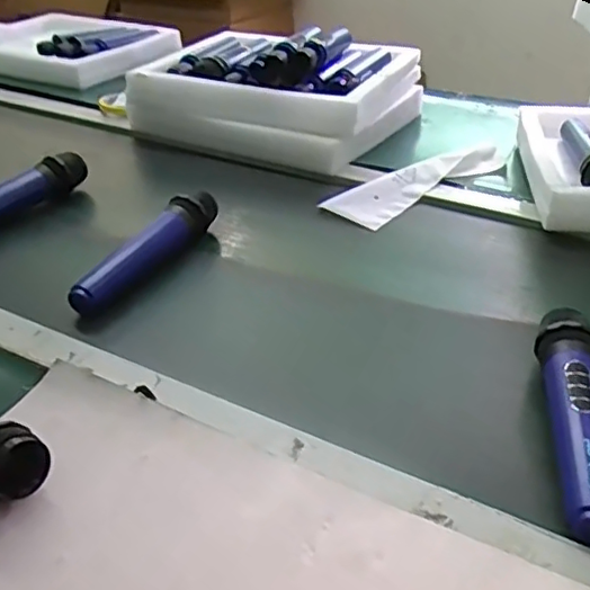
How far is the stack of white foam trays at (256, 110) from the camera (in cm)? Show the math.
Opposite edges: (124, 89), (419, 116)
True size ≈ 44.3 cm
Size in the image = √((419 − 124)² + (116 − 89)²) = 296 px
Focal length ≈ 670 px
Distance from the camera = focal length × true size ÷ size in the image = 670 × 44.3 ÷ 296 = 100.3 cm
